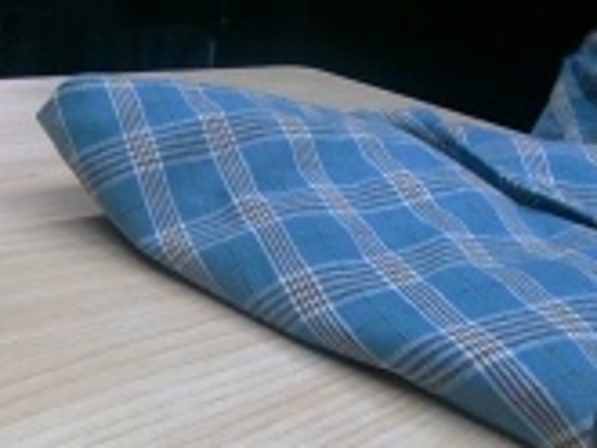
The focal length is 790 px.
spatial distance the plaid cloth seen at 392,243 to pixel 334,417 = 7.4 cm
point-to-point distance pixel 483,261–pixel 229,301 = 8.8 cm
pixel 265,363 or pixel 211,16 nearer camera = pixel 265,363
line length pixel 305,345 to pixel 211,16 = 108.1 cm
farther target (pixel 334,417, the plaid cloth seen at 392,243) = the plaid cloth seen at 392,243
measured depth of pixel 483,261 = 28.3 cm
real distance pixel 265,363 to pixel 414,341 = 4.7 cm
